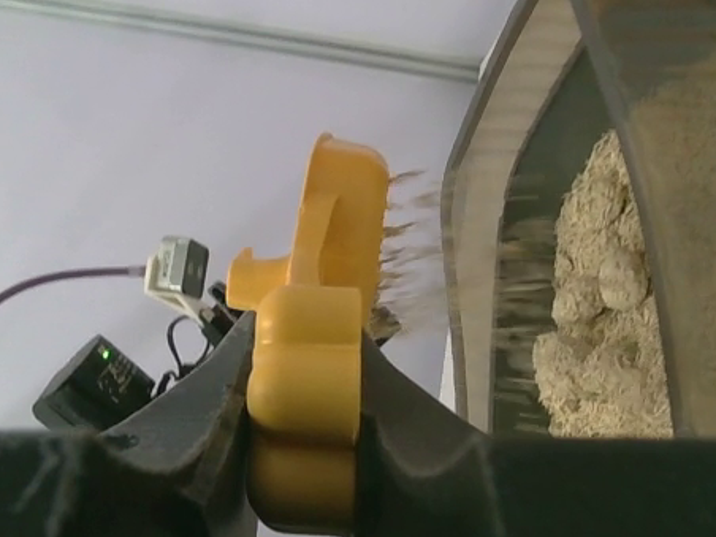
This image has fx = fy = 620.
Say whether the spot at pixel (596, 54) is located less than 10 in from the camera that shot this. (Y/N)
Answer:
Y.
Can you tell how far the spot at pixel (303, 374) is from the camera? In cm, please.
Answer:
The camera is 9.4 cm from the spot at pixel (303, 374).
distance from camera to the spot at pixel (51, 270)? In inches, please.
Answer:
I'd say 34.6 in.
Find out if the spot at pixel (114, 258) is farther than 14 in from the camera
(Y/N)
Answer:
Y.
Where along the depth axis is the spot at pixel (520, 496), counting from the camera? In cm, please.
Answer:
About 3.8 cm from the camera.
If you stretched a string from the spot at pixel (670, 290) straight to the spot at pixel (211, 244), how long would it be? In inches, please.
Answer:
roughly 31.2 in
